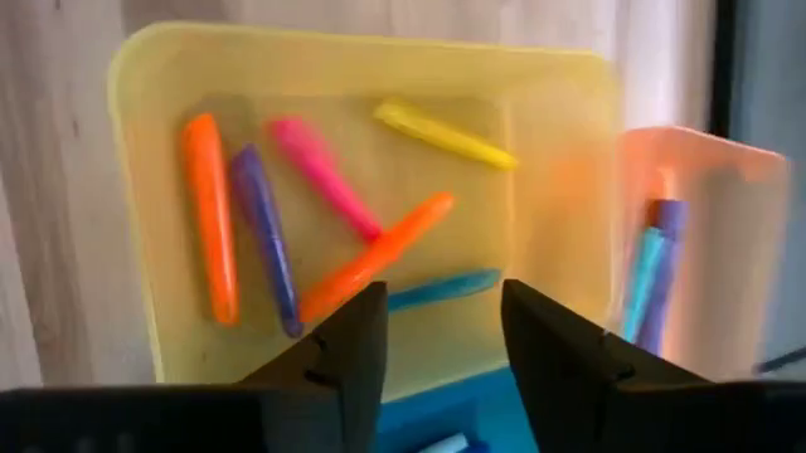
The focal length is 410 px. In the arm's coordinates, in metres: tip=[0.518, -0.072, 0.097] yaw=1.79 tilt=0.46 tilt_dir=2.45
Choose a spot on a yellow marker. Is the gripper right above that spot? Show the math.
Yellow marker: at (396, 113)
Spot straight below the gripper: (352, 251)
Offset right in the image ≈ 0.019 m
Offset up in the image ≈ 0.066 m
Image right, in the arm's axes = (cos(yaw), sin(yaw)) = (cos(1.79), sin(1.79)) = (-0.217, 0.976)
Image up, in the arm's axes = (-sin(yaw), cos(yaw)) = (-0.976, -0.217)
Move = offset right × image right + offset up × image up = 0.019 × (-0.217, 0.976) + 0.066 × (-0.976, -0.217) = (-0.069, 0.004) m
New position = tip + move = (0.518, -0.072) + (-0.069, 0.004) = (0.449, -0.068) m
Distance to move = √((-0.069)² + 0.004²) = 0.069 m
Lined up (within 0.02 m)? 0.069 ≥ 0.02, so no
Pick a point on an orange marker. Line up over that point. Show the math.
Orange marker: at (348, 281)
Spot straight below the gripper: (352, 251)
Offset right in the image ≈ -0.004 m
Offset up in the image ≈ -0.013 m
Image right, in the arm's axes = (cos(yaw), sin(yaw)) = (cos(1.79), sin(1.79)) = (-0.217, 0.976)
Image up, in the arm's axes = (-sin(yaw), cos(yaw)) = (-0.976, -0.217)
Move = offset right × image right + offset up × image up = -0.004 × (-0.217, 0.976) + (-0.013) × (-0.976, -0.217) = (0.014, -0.001) m
New position = tip + move = (0.518, -0.072) + (0.014, -0.001) = (0.532, -0.073) m
Distance to move = √(0.014² + (-0.001)²) = 0.014 m
Lined up before the move (within 0.02 m)? 0.014 < 0.02, so yes
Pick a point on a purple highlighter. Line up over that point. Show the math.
Purple highlighter: at (668, 209)
Spot straight below the gripper: (352, 251)
Offset right in the image ≈ 0.214 m
Offset up in the image ≈ 0.019 m
Image right, in the arm's axes = (cos(yaw), sin(yaw)) = (cos(1.79), sin(1.79)) = (-0.217, 0.976)
Image up, in the arm's axes = (-sin(yaw), cos(yaw)) = (-0.976, -0.217)
Move = offset right × image right + offset up × image up = 0.214 × (-0.217, 0.976) + 0.019 × (-0.976, -0.217) = (-0.065, 0.205) m
New position = tip + move = (0.518, -0.072) + (-0.065, 0.205) = (0.453, 0.133) m
Distance to move = √((-0.065)² + 0.205²) = 0.215 m
Lined up before the move (within 0.02 m)? 0.215 ≥ 0.02, so no
